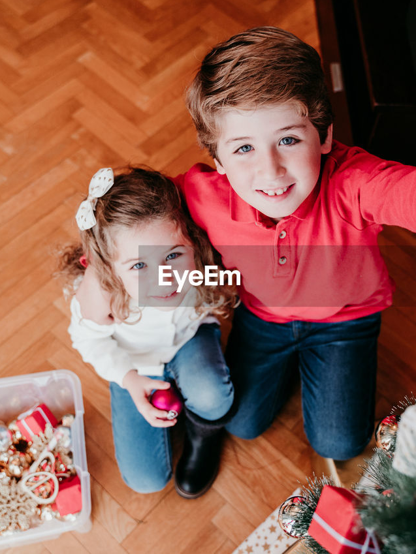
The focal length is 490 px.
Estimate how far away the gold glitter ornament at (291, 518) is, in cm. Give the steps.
Edges: (294, 495), (294, 538)
True size ≈ 5.9 cm
Size in pixels = 538 - 495 = 43 px
Depth = focal length * true size / size in pixels = 490 * 5.9 / 43 = 67.2 cm
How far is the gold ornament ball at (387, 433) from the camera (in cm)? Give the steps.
Edges: (392, 414), (387, 452)
True size ≈ 4.9 cm
Size in pixels = sqrt((392 - 387)^2 + (452 - 414)^2) = 38 px
Depth = focal length * true size / size in pixels = 490 * 4.9 / 38 = 63.2 cm
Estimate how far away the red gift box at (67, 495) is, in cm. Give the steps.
Edges: (71, 476), (71, 514)
True size ≈ 7.8 cm
Size in pixels = 514 - 476 = 38 px
Depth = focal length * true size / size in pixels = 490 * 7.8 / 38 = 100.6 cm
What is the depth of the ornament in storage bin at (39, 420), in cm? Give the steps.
Edges: (19, 431), (52, 413)
True size ≈ 8.0 cm
Size in pixels = sqrt((52 - 19)^2 + (431 - 413)^2) = 38 px
Depth = focal length * true size / size in pixels = 490 * 8.0 / 38 = 103.2 cm
